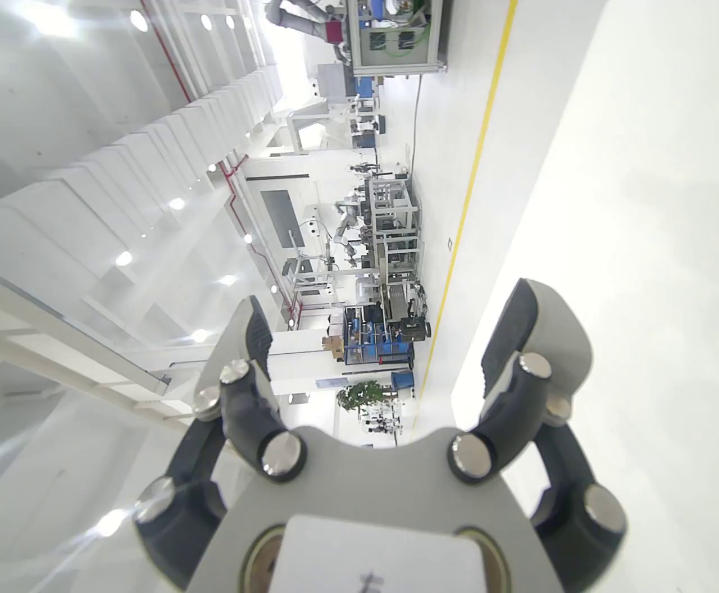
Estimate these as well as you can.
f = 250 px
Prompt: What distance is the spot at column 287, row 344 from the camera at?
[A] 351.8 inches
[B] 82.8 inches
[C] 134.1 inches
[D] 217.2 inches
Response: [D]

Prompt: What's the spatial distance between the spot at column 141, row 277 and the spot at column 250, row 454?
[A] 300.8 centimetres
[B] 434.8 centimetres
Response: [B]

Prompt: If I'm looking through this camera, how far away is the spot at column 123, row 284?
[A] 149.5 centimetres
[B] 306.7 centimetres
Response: [B]

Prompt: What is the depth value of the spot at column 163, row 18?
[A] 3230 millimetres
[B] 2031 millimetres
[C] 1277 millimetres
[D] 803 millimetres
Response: [A]

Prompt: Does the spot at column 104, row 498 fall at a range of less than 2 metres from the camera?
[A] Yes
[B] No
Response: [B]

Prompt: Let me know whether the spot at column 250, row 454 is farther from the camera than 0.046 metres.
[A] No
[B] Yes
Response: [B]

